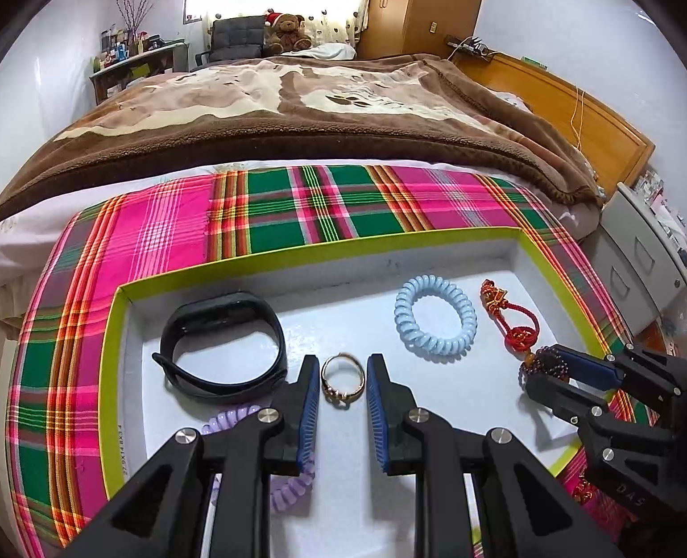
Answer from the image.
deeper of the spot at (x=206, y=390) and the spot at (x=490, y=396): the spot at (x=490, y=396)
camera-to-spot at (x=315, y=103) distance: 59.8 cm
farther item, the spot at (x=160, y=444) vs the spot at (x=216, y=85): the spot at (x=216, y=85)
